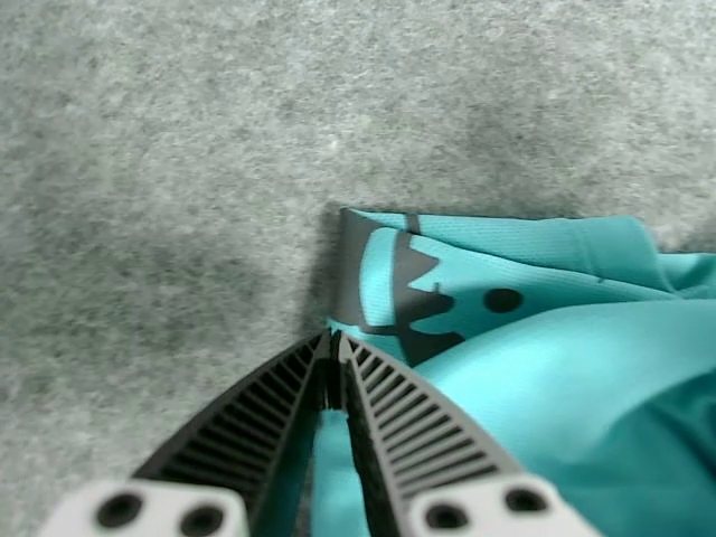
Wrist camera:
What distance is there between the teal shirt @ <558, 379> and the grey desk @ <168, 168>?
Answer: Best guess: 132 millimeters.
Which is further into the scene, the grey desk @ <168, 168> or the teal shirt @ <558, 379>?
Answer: The grey desk, it's more distant.
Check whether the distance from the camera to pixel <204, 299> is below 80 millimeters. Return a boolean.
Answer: False
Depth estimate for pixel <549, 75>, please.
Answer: That's 172 millimeters.
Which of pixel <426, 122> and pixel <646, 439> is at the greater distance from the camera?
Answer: I'd go with pixel <426, 122>.
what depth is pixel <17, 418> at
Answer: Depth: 152 millimeters.
